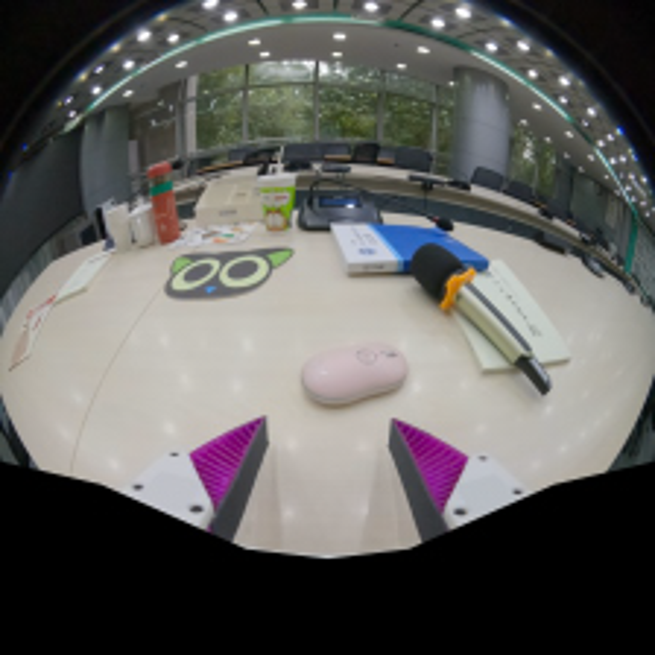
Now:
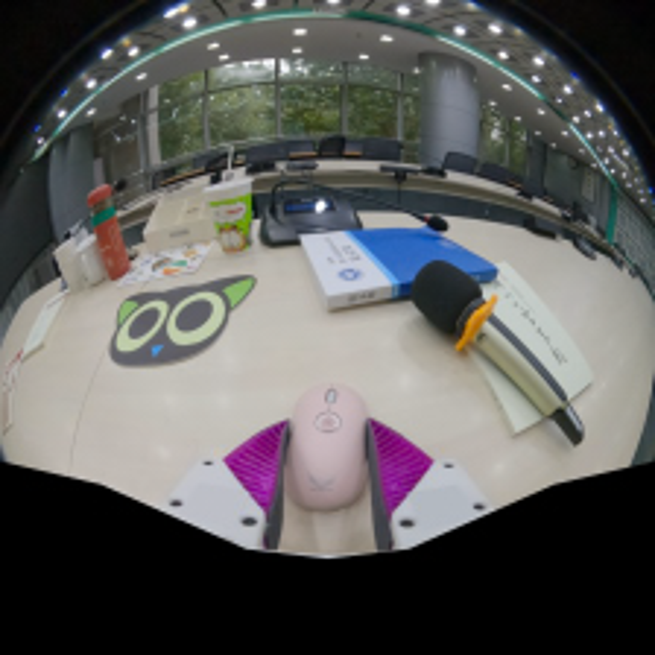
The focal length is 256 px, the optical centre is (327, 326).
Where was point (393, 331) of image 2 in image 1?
[394, 293]
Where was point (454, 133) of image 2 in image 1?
[485, 149]
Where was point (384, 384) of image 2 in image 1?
[382, 322]
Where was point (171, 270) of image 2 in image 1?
[220, 240]
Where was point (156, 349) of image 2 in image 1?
[210, 289]
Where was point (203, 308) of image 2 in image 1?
[250, 265]
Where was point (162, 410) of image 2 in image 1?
[213, 326]
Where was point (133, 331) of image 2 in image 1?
[188, 277]
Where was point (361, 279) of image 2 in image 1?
[374, 255]
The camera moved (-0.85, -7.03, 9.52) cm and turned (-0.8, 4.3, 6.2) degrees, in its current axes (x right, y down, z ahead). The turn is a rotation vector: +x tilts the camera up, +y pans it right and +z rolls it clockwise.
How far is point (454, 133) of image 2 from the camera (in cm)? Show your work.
Match in image 1: (485, 149)
Lens distortion: too large to triangulate
Depth ≈ 248.5 cm
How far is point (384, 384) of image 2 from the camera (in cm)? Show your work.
Match in image 1: (382, 322)
Lens distortion: small
Without the rotation = (382, 322) rotated by (0.8, -4.3, -6.2) degrees = (361, 314)
Shift in y = 314 − 384 = -70 px
Pixels from centre = 314 − 326 = -12 px
Depth = (focal length × move down − pixels from centre × move ahead) ÷ shift = (256 × (-7.03) − (-12) × 9.52) ÷ (-70) = (-1799.68 − (-114.24)) ÷ (-70) = -1685.44 ÷ (-70) = 24.1 cm
